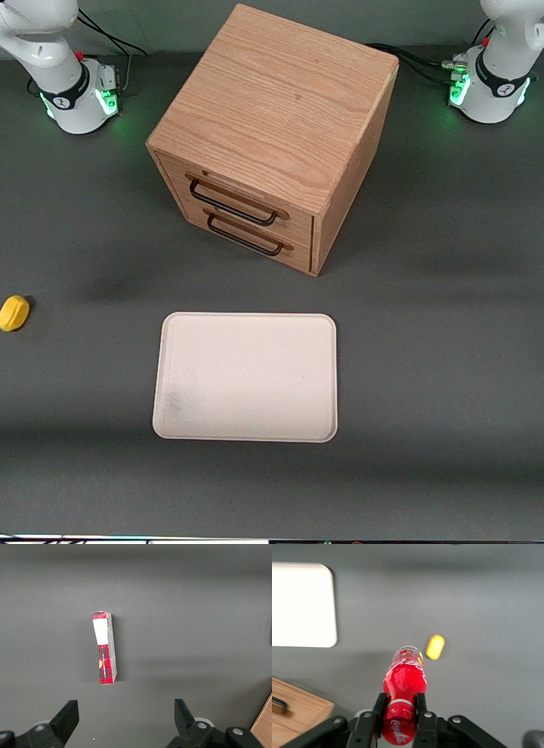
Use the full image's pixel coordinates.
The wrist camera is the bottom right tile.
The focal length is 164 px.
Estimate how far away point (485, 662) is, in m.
0.592
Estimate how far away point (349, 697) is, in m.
0.616
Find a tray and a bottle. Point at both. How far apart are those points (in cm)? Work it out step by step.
Tray: at (304, 603), depth ≈ 54.5 cm
Bottle: at (404, 681), depth ≈ 15.7 cm
Difference across the image ≈ 39.3 cm
Depth difference = 54.5 - 15.7 = 38.8 cm
Straight-line distance = √(difference across the image² + depth difference²) = √(39.3² + 38.8²) = 55.2 cm
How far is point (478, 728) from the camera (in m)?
0.091
